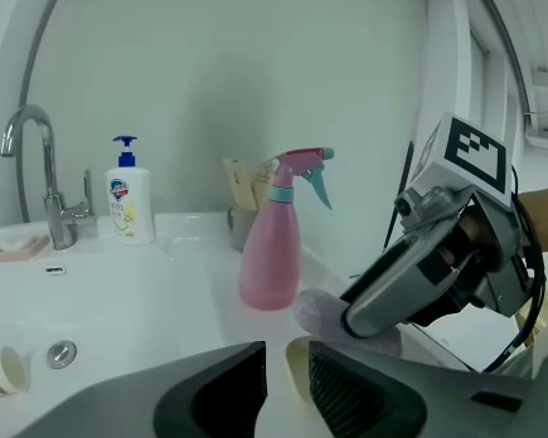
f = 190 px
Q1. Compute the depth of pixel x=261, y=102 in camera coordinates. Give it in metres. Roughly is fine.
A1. 0.56 meters

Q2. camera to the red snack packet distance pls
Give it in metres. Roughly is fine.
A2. not in view

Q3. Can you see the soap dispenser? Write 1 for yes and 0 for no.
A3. 1

